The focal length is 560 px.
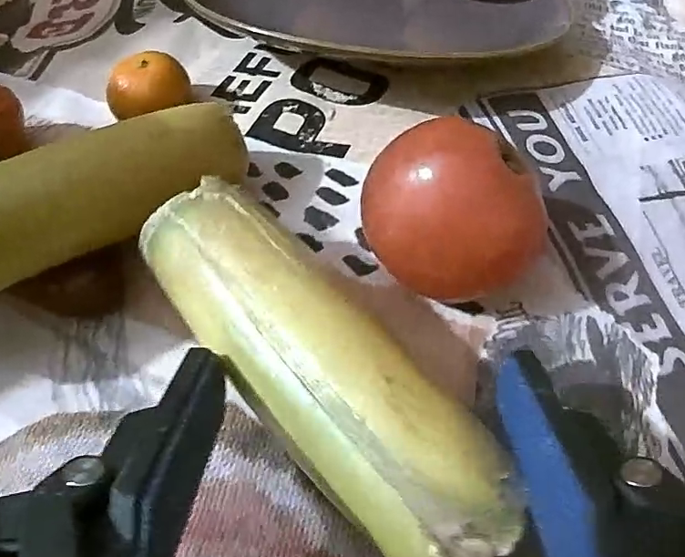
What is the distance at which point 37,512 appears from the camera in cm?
6.6

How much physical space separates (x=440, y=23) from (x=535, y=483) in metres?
0.227

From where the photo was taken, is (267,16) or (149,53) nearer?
(149,53)

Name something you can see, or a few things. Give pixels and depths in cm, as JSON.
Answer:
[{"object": "yellow-green husked cob", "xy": [329, 378], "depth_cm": 10.8}, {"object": "red tomato", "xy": [454, 207], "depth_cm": 13.2}]

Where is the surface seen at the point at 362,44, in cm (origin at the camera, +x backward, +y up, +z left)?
(-22.9, 10.1, -0.9)

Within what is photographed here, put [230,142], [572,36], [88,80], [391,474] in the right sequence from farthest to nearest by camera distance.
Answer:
[572,36] → [88,80] → [230,142] → [391,474]

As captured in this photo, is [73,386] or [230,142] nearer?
[73,386]

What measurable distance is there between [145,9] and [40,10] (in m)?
0.079

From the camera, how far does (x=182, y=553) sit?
112 mm

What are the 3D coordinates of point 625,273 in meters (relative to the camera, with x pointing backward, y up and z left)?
(-0.164, 0.000, -0.090)

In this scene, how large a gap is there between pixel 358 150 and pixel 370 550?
136mm

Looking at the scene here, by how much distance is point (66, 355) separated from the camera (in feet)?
0.482

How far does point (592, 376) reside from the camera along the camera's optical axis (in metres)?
0.140

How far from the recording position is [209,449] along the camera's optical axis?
0.102m

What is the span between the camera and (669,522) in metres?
0.063

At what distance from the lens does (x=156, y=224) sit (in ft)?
0.445

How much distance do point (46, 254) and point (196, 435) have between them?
75mm

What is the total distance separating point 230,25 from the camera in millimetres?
209
